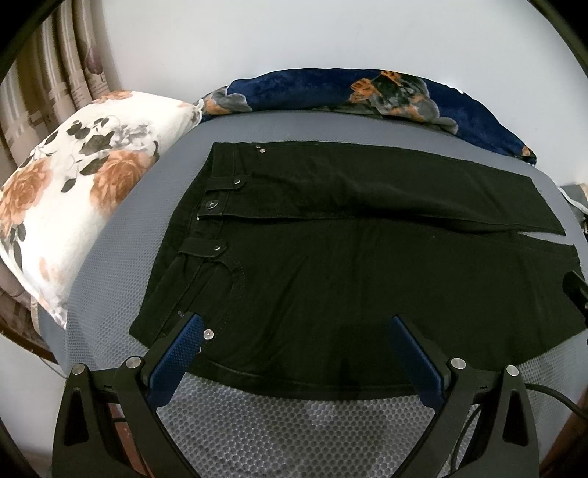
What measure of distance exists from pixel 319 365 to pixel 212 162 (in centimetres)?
33.7

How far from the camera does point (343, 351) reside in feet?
0.577

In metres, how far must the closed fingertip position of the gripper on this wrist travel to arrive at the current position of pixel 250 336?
0.080

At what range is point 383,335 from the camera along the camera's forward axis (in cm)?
18.1

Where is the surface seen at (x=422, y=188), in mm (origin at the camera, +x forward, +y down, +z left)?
(292, -89, -190)

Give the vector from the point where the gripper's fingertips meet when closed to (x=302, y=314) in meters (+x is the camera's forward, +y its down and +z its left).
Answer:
(0.067, 0.025, -0.007)

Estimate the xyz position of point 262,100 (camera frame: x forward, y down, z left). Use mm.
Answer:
(469, -363, 78)

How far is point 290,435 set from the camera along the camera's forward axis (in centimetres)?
13.5

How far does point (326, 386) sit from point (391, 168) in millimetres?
318

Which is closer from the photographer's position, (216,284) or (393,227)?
(216,284)

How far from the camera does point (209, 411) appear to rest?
0.148 m

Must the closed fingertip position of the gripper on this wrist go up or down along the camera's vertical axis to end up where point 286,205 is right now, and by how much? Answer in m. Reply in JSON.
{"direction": "up", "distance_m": 0.086}

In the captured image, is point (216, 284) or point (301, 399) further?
point (216, 284)

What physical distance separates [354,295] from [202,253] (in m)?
0.167

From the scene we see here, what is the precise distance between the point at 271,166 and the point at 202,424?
0.340 meters

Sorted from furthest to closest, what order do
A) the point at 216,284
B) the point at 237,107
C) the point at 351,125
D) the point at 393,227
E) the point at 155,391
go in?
the point at 237,107 → the point at 351,125 → the point at 393,227 → the point at 216,284 → the point at 155,391

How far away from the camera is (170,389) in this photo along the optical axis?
0.067 metres

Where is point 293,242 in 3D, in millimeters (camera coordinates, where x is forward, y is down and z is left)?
(245, -6, 2)

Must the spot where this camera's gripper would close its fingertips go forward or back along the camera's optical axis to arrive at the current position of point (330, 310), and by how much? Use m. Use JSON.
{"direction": "forward", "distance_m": 0.068}

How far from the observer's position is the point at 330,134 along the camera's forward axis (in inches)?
15.99

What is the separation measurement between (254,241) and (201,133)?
1.292ft

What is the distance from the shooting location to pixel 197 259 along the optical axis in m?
0.234

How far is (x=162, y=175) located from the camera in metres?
0.370

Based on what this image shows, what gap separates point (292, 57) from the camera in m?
0.446

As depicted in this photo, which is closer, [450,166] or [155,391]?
[155,391]

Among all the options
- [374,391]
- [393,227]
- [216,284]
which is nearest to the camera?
[374,391]

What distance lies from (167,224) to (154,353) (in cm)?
26.4
